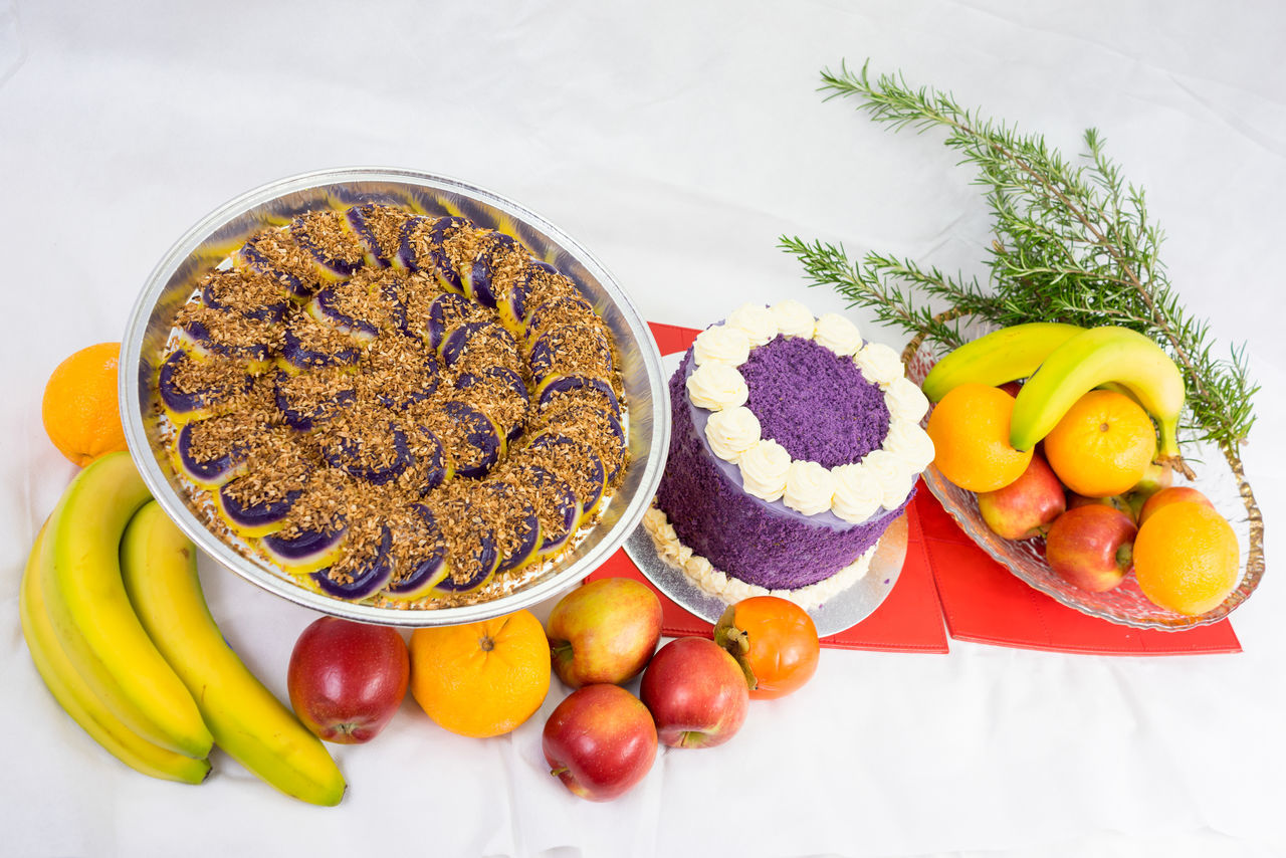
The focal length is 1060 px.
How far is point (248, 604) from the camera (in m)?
0.650
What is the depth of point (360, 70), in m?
0.863
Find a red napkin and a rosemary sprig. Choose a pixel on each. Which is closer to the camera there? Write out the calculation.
Red napkin: pixel (872, 633), depth: about 74.1 cm
Rosemary sprig: pixel (1036, 253), depth: about 84.0 cm
Depths: 74.1 < 84.0
Answer: red napkin
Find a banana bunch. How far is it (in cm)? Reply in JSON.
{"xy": [151, 643], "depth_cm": 56.5}
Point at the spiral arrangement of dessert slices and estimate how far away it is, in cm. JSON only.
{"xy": [393, 404], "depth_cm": 60.7}
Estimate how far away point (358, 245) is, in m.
0.660
